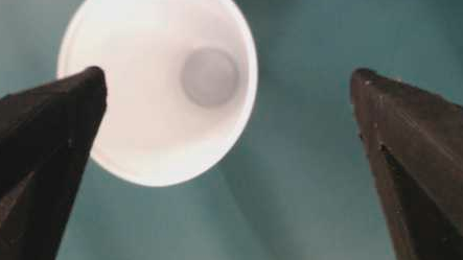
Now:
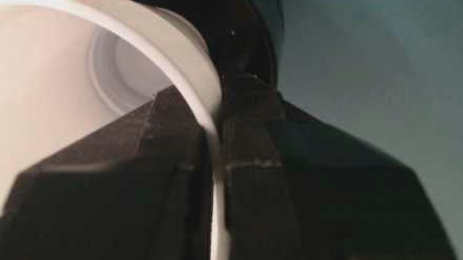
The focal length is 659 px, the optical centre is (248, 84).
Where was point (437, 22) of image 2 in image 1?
out of view
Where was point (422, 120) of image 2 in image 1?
out of view
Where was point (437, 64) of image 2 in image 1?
out of view
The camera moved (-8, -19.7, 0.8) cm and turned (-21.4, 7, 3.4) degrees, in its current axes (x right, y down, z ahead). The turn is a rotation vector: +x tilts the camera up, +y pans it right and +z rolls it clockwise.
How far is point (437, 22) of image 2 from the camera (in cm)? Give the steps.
In image 1: out of view, so can't triangulate
Depth ≈ 23.4 cm
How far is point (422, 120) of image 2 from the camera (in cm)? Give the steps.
In image 1: out of view, so can't triangulate
Depth ≈ 24.8 cm
